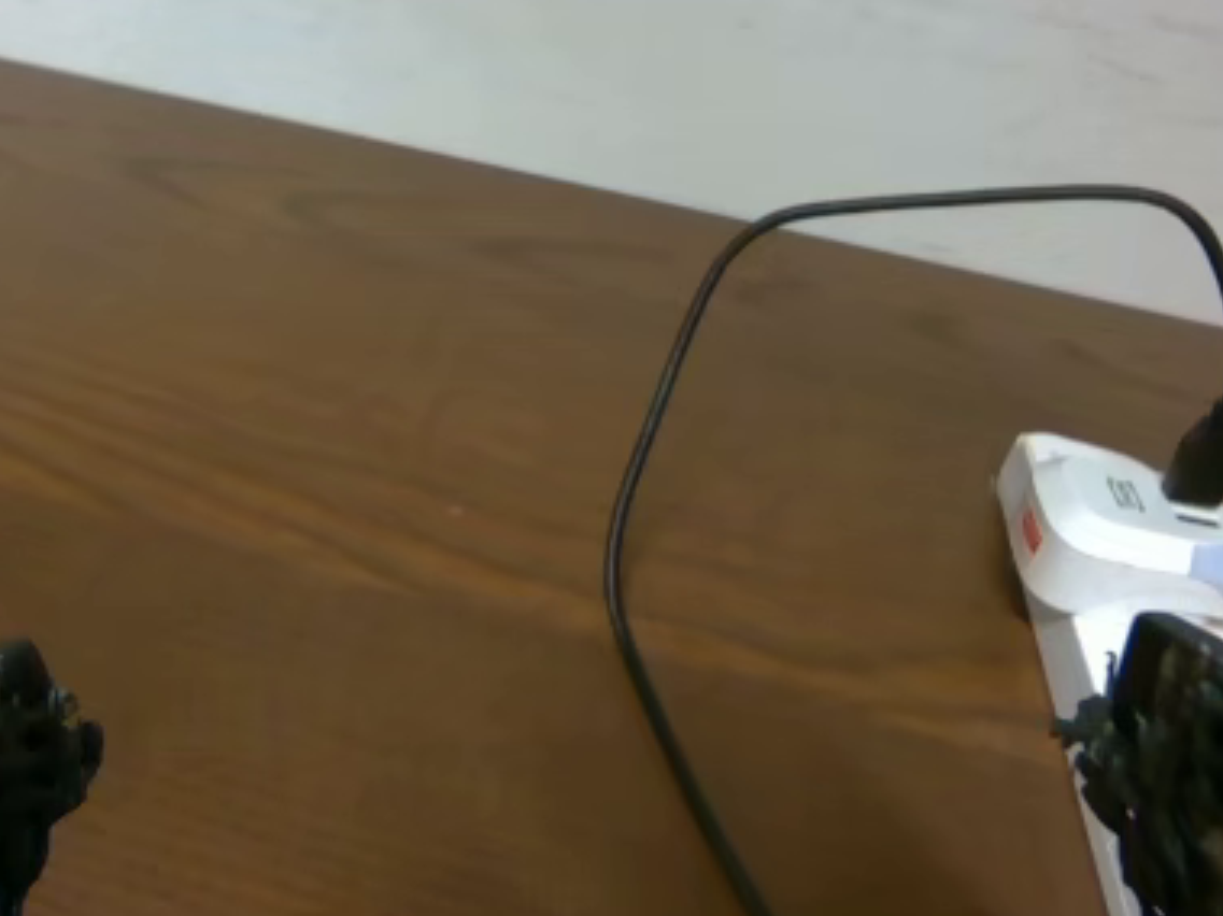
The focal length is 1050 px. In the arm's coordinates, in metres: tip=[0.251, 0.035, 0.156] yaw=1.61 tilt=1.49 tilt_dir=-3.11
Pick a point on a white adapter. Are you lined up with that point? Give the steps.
White adapter: pixel (1127, 556)
Spot straight below the gripper: below the image
Error right in the image ≈ 0.186 m
Error up in the image ≈ 0.184 m
Image right, in the arm's axes = (cos(yaw), sin(yaw)) = (cos(1.61), sin(1.61)) = (-0.039, 0.999)
Image up, in the arm's axes = (-sin(yaw), cos(yaw)) = (-0.999, -0.039)
Move = error right × image right + error up × image up = 0.186 × (-0.039, 0.999) + 0.184 × (-0.999, -0.039) = (-0.191, 0.179) m
Goal = tip + move = (0.251, 0.035) + (-0.191, 0.179) = (0.060, 0.214) m
Distance to move = √((-0.191)² + 0.179²) = 0.262 m
Lined up (within 0.02 m)? 0.262 ≥ 0.02, so no
